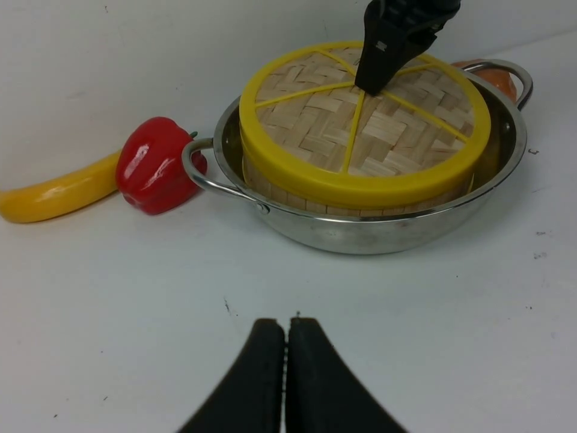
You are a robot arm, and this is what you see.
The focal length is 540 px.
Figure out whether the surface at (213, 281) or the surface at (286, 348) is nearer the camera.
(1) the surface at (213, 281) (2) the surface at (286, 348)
2
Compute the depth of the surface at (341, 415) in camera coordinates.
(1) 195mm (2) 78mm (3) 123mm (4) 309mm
2
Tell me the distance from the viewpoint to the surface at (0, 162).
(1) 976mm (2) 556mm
2
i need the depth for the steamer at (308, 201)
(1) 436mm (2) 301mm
1
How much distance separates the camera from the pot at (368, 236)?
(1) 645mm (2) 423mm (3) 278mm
2
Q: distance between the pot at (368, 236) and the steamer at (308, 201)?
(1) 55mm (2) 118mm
1
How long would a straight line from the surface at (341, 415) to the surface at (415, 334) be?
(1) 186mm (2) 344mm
2
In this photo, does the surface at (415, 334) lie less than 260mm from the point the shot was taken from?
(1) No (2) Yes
1
